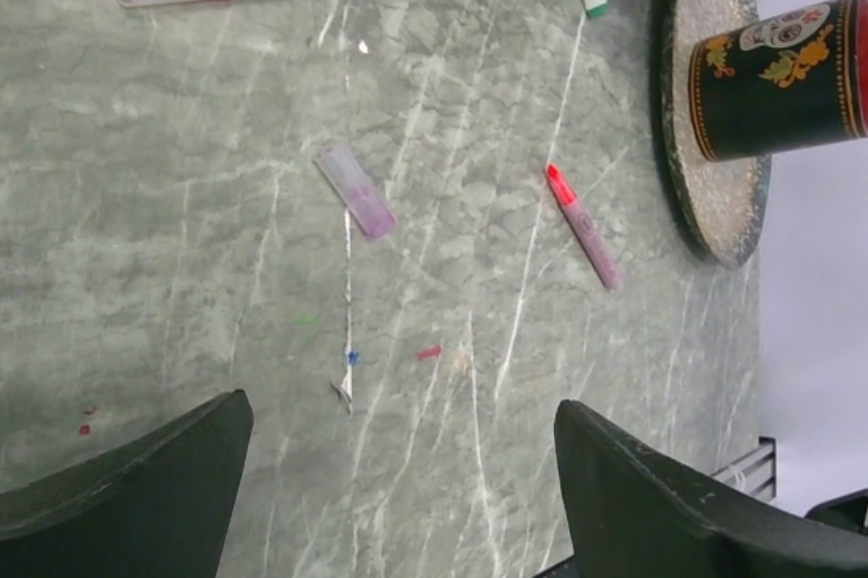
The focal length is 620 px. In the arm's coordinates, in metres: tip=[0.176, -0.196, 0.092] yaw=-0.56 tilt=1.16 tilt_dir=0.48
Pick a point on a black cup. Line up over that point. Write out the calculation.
Black cup: at (783, 78)
Spot straight below the gripper: (218, 394)
Error right in the image ≈ 0.389 m
Error up in the image ≈ 0.219 m
Image right, in the arm's axes = (cos(yaw), sin(yaw)) = (cos(-0.56), sin(-0.56)) = (0.847, -0.531)
Image up, in the arm's axes = (-sin(yaw), cos(yaw)) = (0.531, 0.847)
Move = error right × image right + error up × image up = 0.389 × (0.847, -0.531) + 0.219 × (0.531, 0.847) = (0.446, -0.021) m
Target = tip + move = (0.176, -0.196) + (0.446, -0.021) = (0.622, -0.217) m
Distance to move = √(0.446² + (-0.021)²) = 0.446 m
Lined up before moving (within 0.02 m)? 0.446 ≥ 0.02, so no
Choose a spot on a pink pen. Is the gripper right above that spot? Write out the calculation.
Pink pen: at (581, 226)
Spot straight below the gripper: (218, 394)
Error right in the image ≈ 0.224 m
Error up in the image ≈ 0.092 m
Image right, in the arm's axes = (cos(yaw), sin(yaw)) = (cos(-0.56), sin(-0.56)) = (0.847, -0.531)
Image up, in the arm's axes = (-sin(yaw), cos(yaw)) = (0.531, 0.847)
Move = error right × image right + error up × image up = 0.224 × (0.847, -0.531) + 0.092 × (0.531, 0.847) = (0.239, -0.041) m
Target = tip + move = (0.176, -0.196) + (0.239, -0.041) = (0.415, -0.237) m
Distance to move = √(0.239² + (-0.041)²) = 0.242 m
Lined up (within 0.02 m)? 0.242 ≥ 0.02, so no
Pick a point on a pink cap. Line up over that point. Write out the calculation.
Pink cap: at (355, 191)
Spot straight below the gripper: (218, 394)
Error right in the image ≈ 0.050 m
Error up in the image ≈ 0.076 m
Image right, in the arm's axes = (cos(yaw), sin(yaw)) = (cos(-0.56), sin(-0.56)) = (0.847, -0.531)
Image up, in the arm's axes = (-sin(yaw), cos(yaw)) = (0.531, 0.847)
Move = error right × image right + error up × image up = 0.050 × (0.847, -0.531) + 0.076 × (0.531, 0.847) = (0.083, 0.038) m
Target = tip + move = (0.176, -0.196) + (0.083, 0.038) = (0.259, -0.158) m
Distance to move = √(0.083² + 0.038²) = 0.091 m
Lined up before moving (within 0.02 m)? 0.091 ≥ 0.02, so no
